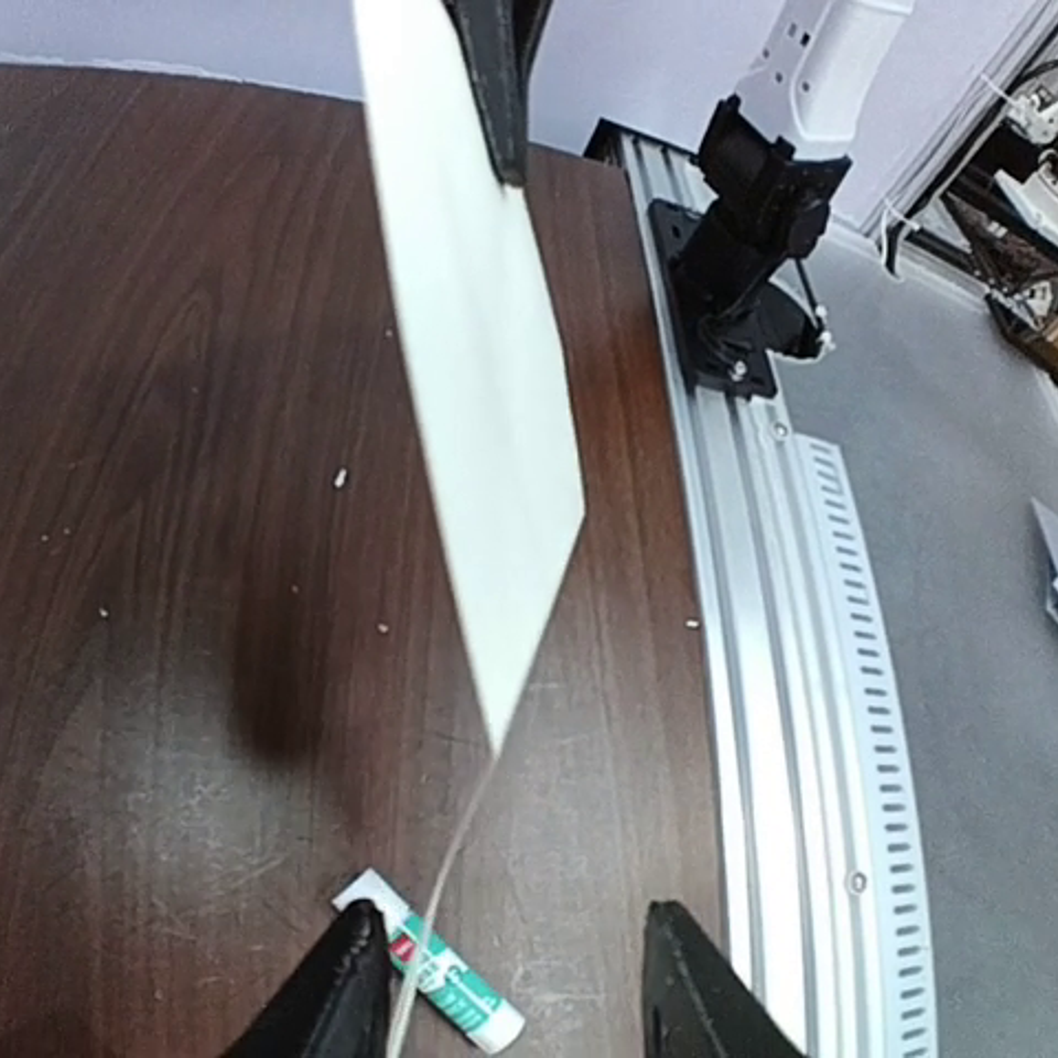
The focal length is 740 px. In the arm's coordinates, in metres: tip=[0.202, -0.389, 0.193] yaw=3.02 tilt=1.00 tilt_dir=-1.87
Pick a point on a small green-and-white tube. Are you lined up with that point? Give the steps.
Small green-and-white tube: at (448, 981)
Where the gripper would land if it went straight down: (381, 945)
Error right in the image ≈ 0.023 m
Error up in the image ≈ -0.012 m
Image right, in the arm's axes = (cos(yaw), sin(yaw)) = (cos(3.02), sin(3.02)) = (-0.993, 0.121)
Image up, in the arm's axes = (-sin(yaw), cos(yaw)) = (-0.121, -0.993)
Move = error right · image right + error up · image up = 0.023 · (-0.993, 0.121) + (-0.012) · (-0.121, -0.993) = (-0.021, 0.015) m
New position = tip + move = (0.202, -0.389) + (-0.021, 0.015) = (0.181, -0.374) m
Distance to move = √((-0.021)² + 0.015²) = 0.026 m
Lined up (within 0.02 m)? 0.026 ≥ 0.02, so no
